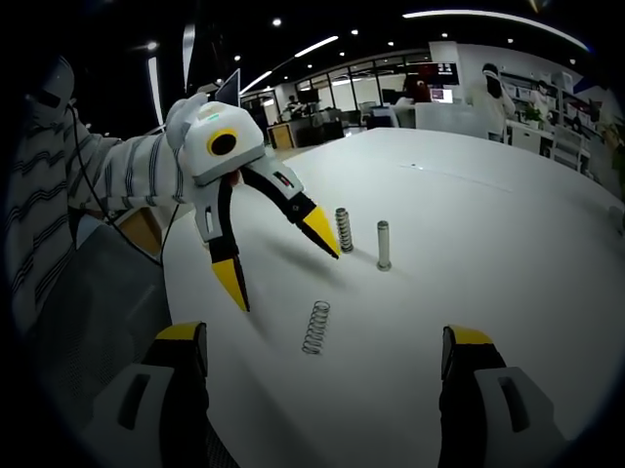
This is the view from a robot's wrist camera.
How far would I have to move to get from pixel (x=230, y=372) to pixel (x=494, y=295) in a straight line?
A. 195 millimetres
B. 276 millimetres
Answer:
B. 276 millimetres
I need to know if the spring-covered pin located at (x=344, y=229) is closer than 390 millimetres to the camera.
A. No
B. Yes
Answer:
B. Yes
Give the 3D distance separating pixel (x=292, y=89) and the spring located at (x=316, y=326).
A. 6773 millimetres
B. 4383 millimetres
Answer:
A. 6773 millimetres
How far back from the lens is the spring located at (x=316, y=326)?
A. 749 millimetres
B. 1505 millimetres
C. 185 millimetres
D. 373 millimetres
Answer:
C. 185 millimetres
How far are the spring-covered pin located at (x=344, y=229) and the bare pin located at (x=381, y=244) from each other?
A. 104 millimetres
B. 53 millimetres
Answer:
B. 53 millimetres
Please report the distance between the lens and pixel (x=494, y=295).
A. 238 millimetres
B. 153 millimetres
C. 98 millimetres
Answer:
B. 153 millimetres
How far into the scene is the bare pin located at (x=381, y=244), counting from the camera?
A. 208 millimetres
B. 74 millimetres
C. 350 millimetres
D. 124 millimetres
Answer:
A. 208 millimetres
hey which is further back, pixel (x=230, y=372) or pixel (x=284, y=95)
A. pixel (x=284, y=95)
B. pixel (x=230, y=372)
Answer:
A. pixel (x=284, y=95)
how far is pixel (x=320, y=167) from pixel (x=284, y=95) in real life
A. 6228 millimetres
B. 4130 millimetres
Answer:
A. 6228 millimetres
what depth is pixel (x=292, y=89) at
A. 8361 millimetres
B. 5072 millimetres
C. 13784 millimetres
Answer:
B. 5072 millimetres
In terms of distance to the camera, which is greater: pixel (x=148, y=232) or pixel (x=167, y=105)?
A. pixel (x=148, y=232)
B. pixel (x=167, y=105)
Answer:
B. pixel (x=167, y=105)
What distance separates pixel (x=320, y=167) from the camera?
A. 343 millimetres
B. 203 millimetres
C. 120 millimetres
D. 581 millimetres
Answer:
D. 581 millimetres
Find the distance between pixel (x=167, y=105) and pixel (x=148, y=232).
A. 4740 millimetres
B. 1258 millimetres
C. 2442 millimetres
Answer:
A. 4740 millimetres
